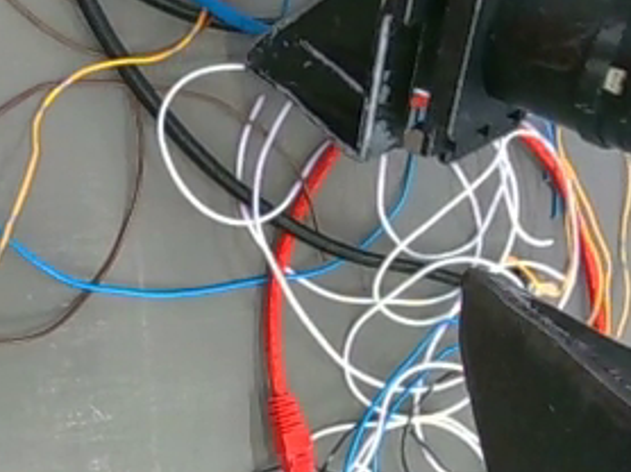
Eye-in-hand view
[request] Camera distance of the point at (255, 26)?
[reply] Its depth is about 36.5 cm.
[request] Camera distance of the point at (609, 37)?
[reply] Its depth is about 25.5 cm.
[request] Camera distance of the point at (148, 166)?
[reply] Its depth is about 33.9 cm.
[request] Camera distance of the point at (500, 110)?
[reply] Its depth is about 30.6 cm.
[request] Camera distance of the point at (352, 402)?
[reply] Its depth is about 38.6 cm.
